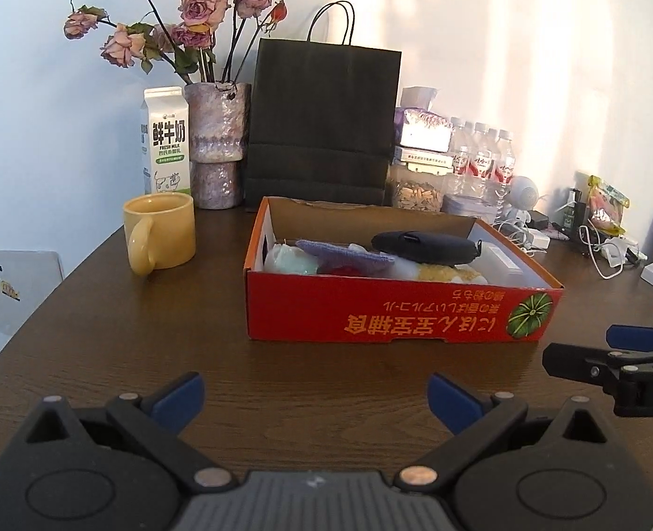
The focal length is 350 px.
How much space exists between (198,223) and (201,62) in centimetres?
29.0

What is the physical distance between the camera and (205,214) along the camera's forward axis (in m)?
0.613

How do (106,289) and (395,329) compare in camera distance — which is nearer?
(395,329)

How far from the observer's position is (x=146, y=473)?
0.169 feet

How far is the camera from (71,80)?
57.7 centimetres

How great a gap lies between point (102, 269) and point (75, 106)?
0.523 metres

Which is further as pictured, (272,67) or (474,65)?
(474,65)

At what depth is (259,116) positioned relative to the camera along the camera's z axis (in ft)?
1.897

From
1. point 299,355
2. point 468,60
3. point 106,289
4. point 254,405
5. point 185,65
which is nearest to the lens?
point 254,405

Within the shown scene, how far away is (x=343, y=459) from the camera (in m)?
0.207

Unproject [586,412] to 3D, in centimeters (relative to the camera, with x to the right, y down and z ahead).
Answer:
(7.3, 3.9, 7.1)

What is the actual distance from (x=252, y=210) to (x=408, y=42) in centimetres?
48.6

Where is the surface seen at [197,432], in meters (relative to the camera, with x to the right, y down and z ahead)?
(-0.089, 0.115, 0.212)

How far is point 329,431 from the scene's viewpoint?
22.8 cm

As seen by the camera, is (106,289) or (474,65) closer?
(106,289)

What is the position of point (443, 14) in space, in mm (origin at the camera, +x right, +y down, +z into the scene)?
(257, -554, 593)

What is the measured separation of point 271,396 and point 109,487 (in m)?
0.217

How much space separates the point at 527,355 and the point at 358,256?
0.214m

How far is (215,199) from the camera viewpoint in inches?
25.11

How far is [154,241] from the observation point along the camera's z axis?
39.1 centimetres

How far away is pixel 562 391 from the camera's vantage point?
0.277 m

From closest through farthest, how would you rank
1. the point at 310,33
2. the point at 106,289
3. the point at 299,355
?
the point at 299,355, the point at 106,289, the point at 310,33

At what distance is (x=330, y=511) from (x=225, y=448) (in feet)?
0.619
